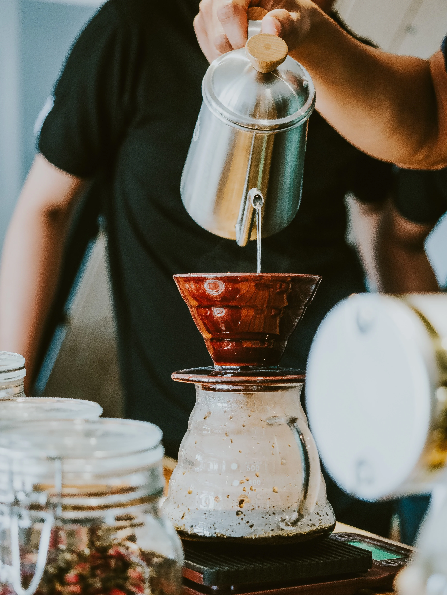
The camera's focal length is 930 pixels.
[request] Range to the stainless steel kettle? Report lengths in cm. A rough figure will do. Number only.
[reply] 72
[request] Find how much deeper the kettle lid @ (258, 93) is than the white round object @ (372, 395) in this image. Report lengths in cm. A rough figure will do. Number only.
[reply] 23
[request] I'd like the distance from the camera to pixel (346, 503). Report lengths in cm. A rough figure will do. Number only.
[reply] 100
